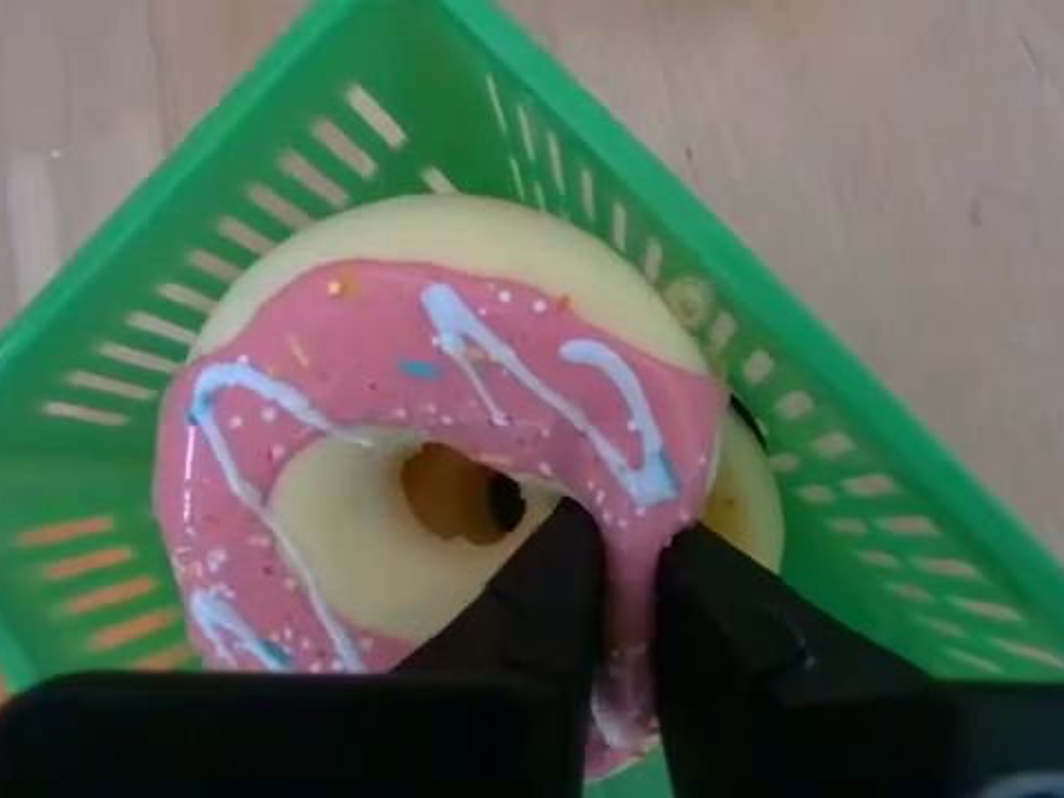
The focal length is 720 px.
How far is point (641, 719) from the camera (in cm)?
9.3
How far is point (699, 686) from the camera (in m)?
0.07
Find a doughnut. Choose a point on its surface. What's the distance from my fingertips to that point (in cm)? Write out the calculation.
Where the fingertips would meet: pixel (611, 532), depth ≈ 11.0 cm
Doughnut: pixel (442, 375), depth ≈ 9.1 cm
Ahead = object depth - fingertip depth = 9.1 - 11.0 = -1.9 cm
Right of the fingertips ≈ -2.3 cm
Down from the fingertips ≈ -2.3 cm
Distance = √(ahead² + right² + down²) = √((-1.9)² + (-2.3)² + (-2.3)²) = 3.8 cm
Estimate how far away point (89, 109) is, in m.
0.17
